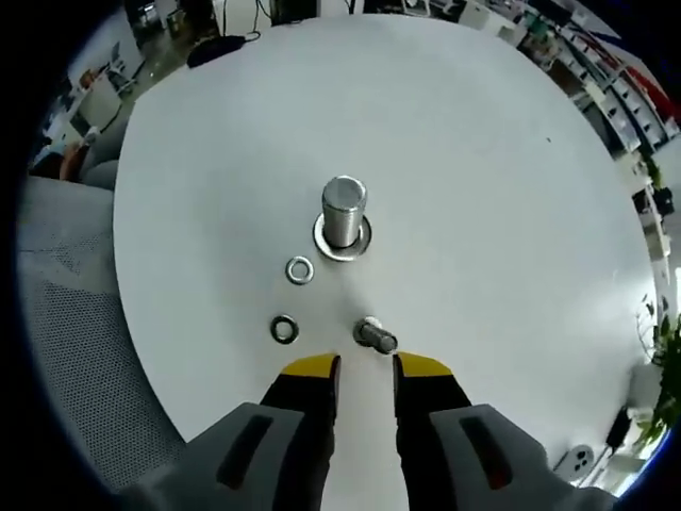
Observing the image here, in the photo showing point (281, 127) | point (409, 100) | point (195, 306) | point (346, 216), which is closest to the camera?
point (346, 216)

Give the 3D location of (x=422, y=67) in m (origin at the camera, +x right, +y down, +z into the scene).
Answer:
(0.098, -0.273, 0.231)

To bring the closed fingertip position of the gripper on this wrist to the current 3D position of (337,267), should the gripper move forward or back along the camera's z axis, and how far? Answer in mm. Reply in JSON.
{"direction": "forward", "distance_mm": 24}

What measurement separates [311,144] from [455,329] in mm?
189

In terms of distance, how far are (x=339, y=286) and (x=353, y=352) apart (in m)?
0.045

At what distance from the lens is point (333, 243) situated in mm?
135

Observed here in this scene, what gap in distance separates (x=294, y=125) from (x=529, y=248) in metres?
0.255

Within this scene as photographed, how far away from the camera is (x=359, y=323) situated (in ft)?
0.472

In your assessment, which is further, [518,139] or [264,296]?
[518,139]

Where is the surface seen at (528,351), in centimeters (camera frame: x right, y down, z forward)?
(16.0, 8.9, 14.9)

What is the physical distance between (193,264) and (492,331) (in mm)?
241

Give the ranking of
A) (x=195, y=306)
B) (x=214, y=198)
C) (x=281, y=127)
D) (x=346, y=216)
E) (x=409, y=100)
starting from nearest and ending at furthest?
1. (x=346, y=216)
2. (x=195, y=306)
3. (x=214, y=198)
4. (x=281, y=127)
5. (x=409, y=100)

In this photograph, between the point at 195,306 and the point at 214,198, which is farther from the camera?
the point at 214,198

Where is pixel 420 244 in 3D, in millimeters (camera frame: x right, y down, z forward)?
(48, -8, 162)

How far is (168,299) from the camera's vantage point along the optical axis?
0.131 metres

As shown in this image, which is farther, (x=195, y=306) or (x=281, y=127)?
(x=281, y=127)

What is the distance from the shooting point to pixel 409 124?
19.2 centimetres

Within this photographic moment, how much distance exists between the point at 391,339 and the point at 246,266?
0.111 m

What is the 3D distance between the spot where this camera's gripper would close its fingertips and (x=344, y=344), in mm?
23

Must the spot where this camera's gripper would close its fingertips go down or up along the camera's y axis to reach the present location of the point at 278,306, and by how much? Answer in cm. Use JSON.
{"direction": "up", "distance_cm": 2.2}

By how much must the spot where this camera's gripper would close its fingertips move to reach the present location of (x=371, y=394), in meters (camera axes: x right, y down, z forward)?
(0.000, 0.039, 0.005)

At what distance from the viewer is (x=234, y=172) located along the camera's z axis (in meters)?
0.161

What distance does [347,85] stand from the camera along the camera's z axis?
20.0 cm

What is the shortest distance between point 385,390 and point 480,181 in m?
0.197

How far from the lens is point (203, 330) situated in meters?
0.130

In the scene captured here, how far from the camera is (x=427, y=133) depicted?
191 millimetres

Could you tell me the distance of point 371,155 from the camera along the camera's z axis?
0.177 m
